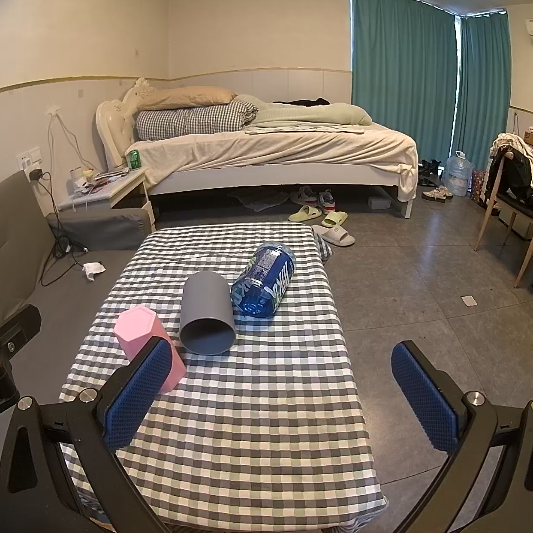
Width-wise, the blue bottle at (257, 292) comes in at 65 millimetres.
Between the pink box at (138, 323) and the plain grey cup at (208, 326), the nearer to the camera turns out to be the pink box.
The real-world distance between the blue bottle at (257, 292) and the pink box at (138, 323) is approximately 162 millimetres.
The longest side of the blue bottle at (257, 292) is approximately 124 millimetres.
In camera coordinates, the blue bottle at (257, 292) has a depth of 354 millimetres.
